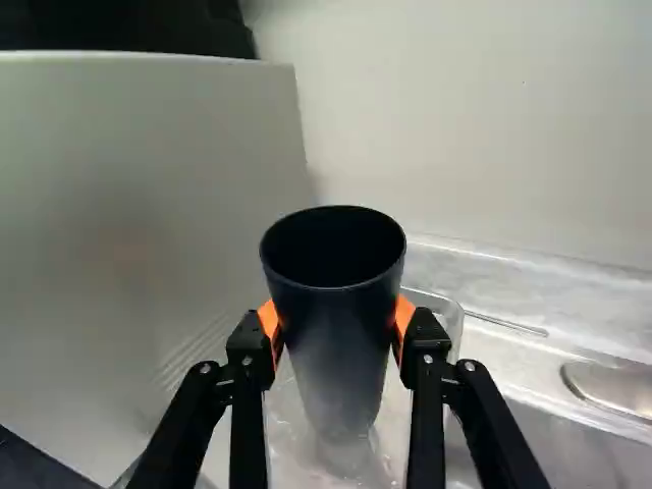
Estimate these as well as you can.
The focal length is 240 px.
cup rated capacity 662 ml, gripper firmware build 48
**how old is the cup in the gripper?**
Can't tell the cup's age from a photo.

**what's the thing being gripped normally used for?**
It's a cup, normally used for holding drinks.

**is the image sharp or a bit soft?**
It's a bit soft, with fine detail looking smeared.

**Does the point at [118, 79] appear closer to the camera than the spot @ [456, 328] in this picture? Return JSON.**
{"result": true}

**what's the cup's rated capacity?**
The cup's rated capacity is 662 ml.

